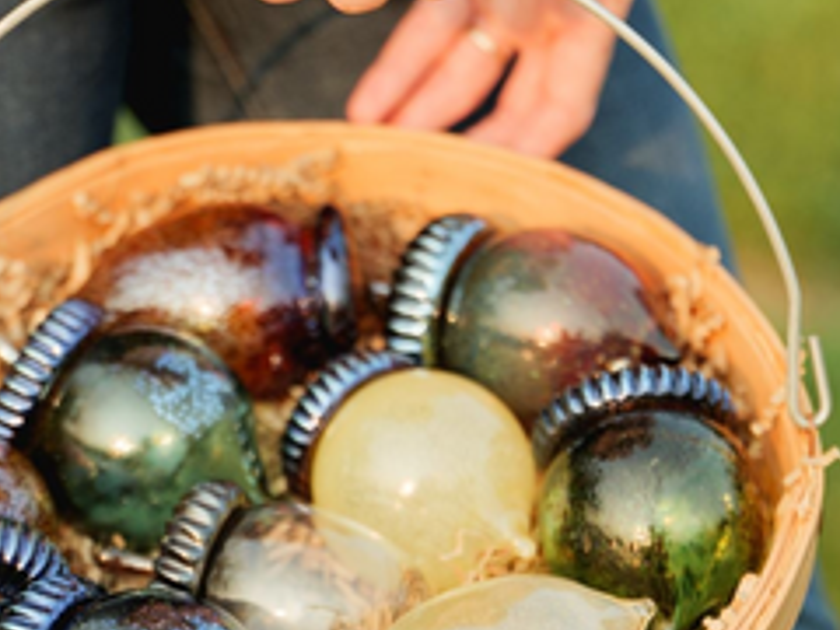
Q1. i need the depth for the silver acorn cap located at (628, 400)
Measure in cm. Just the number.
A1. 81.3

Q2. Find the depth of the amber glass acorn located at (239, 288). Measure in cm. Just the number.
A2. 86.1

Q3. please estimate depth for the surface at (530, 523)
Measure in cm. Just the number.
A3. 83.2

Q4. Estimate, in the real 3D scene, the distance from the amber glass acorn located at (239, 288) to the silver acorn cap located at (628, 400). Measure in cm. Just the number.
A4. 13.1

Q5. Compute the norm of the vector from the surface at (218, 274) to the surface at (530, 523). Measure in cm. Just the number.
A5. 12.7

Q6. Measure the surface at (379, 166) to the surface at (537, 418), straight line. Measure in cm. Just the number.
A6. 11.9

